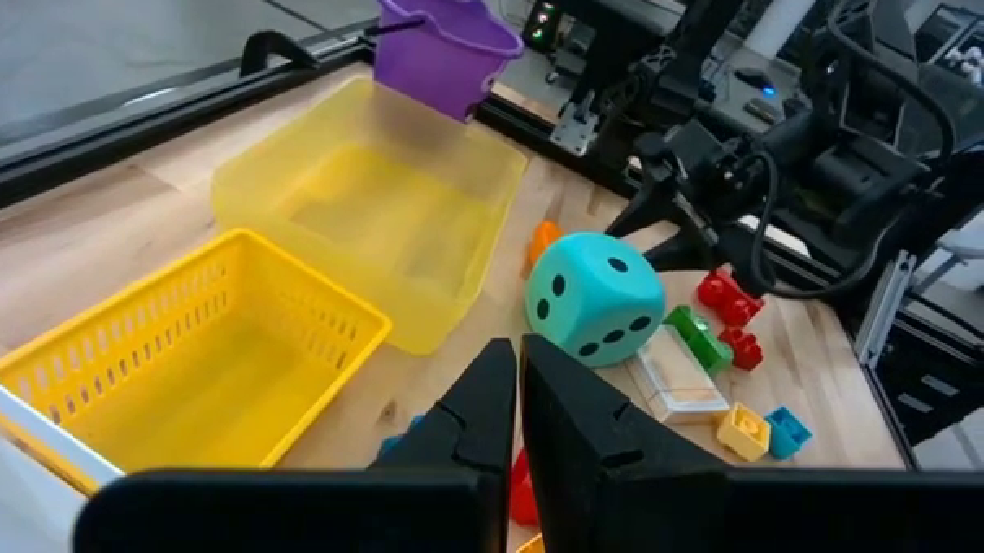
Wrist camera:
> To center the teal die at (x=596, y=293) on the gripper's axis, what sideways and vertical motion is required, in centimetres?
Aligning the claw with the teal die at (x=596, y=293) in the gripper's own frame takes 7.9 cm right and 9.0 cm down.
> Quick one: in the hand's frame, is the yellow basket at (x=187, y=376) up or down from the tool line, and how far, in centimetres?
You'd move 10.6 cm down.
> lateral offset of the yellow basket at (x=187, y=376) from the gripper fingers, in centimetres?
Should be 17.0 cm left.
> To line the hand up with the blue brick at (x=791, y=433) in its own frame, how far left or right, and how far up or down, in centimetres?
It's 25.4 cm right and 22.0 cm down in the gripper's frame.
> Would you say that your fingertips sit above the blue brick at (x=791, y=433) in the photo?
Yes.
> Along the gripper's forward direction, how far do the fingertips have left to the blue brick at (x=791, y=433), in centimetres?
26.1 cm.
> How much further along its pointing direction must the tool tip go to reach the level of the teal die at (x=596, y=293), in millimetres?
Estimated 247 mm.
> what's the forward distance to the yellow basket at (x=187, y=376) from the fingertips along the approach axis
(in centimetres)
Something like 16.2 cm.
